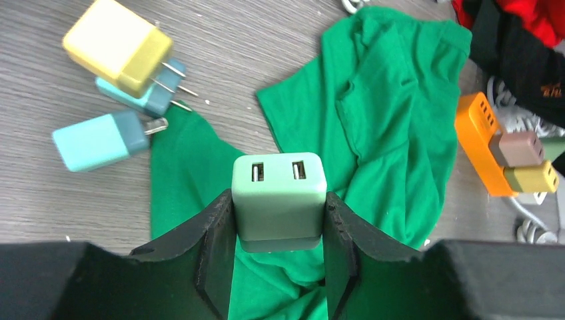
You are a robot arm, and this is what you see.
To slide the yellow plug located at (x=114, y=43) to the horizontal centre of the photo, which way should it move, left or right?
right
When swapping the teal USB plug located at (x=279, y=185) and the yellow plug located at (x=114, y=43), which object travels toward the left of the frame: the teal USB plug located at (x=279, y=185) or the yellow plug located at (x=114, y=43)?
the teal USB plug
